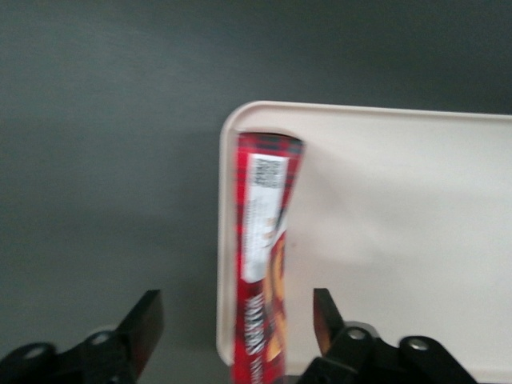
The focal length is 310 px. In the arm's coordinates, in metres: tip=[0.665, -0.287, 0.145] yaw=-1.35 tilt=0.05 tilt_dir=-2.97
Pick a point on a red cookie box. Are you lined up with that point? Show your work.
Red cookie box: at (262, 263)
Going straight down, the gripper lands at: (237, 278)
Offset right in the picture ≈ 0.015 m
Offset up in the picture ≈ 0.009 m
Picture right, in the arm's axes = (cos(yaw), sin(yaw)) = (cos(-1.35), sin(-1.35)) = (0.219, -0.976)
Picture up, in the arm's axes = (-sin(yaw), cos(yaw)) = (0.976, 0.219)
Move = offset right × picture right + offset up × picture up = 0.015 × (0.219, -0.976) + 0.009 × (0.976, 0.219) = (0.012, -0.013) m
Target = tip + move = (0.665, -0.287) + (0.012, -0.013) = (0.677, -0.300) m
Distance to move = √(0.012² + (-0.013)²) = 0.018 m
Lined up (within 0.02 m)? 0.018 < 0.02, so yes
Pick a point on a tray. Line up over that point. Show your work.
Tray: at (399, 232)
Going straight down, the gripper lands at: (237, 278)
Offset right in the picture ≈ 0.144 m
Offset up in the picture ≈ -0.011 m, after correcting for the viewing angle (in raw pixels, the point is above the landing spot)
Picture right, in the arm's axes = (cos(yaw), sin(yaw)) = (cos(-1.35), sin(-1.35)) = (0.219, -0.976)
Picture up, in the arm's axes = (-sin(yaw), cos(yaw)) = (0.976, 0.219)
Move = offset right × picture right + offset up × picture up = 0.144 × (0.219, -0.976) + (-0.011) × (0.976, 0.219) = (0.021, -0.143) m
Target = tip + move = (0.665, -0.287) + (0.021, -0.143) = (0.686, -0.430) m
Distance to move = √(0.021² + (-0.143)²) = 0.145 m
Lined up already (within 0.02 m)? 0.145 ≥ 0.02, so no
